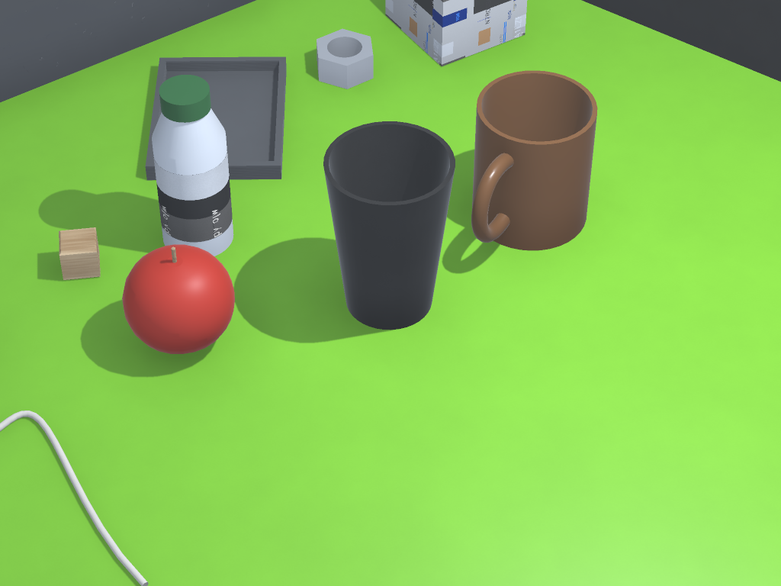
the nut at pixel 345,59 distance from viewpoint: 1253 millimeters.
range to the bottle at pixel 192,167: 1081 millimeters.
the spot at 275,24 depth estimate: 1318 millimeters.
